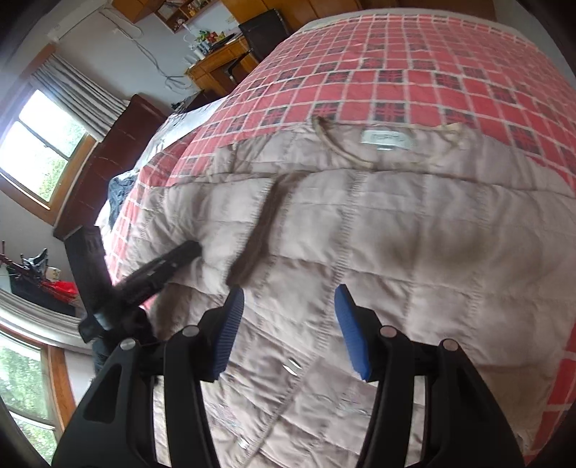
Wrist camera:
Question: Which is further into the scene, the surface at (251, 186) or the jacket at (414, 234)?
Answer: surface at (251, 186)

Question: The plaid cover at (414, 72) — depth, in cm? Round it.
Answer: 24

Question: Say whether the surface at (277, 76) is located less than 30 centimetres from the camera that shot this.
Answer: no

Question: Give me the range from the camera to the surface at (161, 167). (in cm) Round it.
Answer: 48

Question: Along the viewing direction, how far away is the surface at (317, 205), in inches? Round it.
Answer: 7

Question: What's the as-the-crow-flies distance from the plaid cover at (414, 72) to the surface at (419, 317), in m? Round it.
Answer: 0.36

